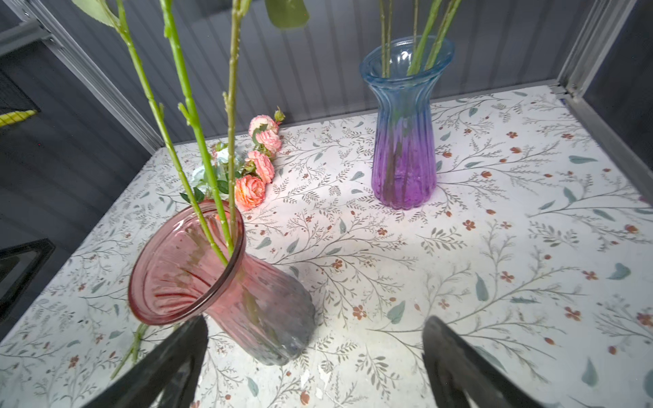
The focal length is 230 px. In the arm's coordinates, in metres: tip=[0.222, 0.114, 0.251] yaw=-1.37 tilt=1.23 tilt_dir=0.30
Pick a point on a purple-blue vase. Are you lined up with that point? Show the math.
Purple-blue vase: at (404, 146)
Where the gripper would land, going straight down: (370, 390)
Gap right in the image ≈ 0.099 m
Gap up in the image ≈ 0.230 m
Image right, in the arm's axes = (cos(yaw), sin(yaw)) = (cos(-1.37), sin(-1.37)) = (0.199, -0.980)
Image up, in the arm's axes = (-sin(yaw), cos(yaw)) = (0.980, 0.199)
Move = gap right × image right + gap up × image up = 0.099 × (0.199, -0.980) + 0.230 × (0.980, 0.199) = (0.245, -0.051) m
New position = tip + move = (0.222, 0.114) + (0.245, -0.051) = (0.467, 0.063) m
Length of the move = √(0.245² + (-0.051)²) = 0.250 m
Lined up (within 0.02 m)? 0.250 ≥ 0.02, so no
